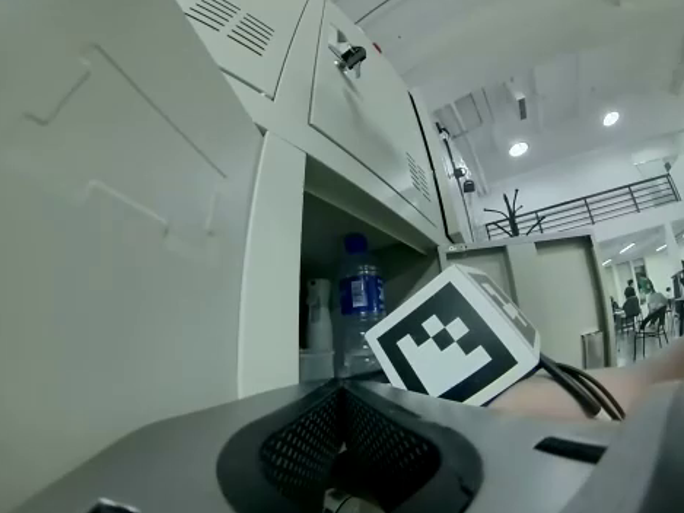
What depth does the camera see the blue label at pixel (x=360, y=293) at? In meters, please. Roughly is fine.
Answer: Looks like 0.28 m.
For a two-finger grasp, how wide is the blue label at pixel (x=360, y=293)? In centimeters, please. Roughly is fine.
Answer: Somewhere near 6 cm.
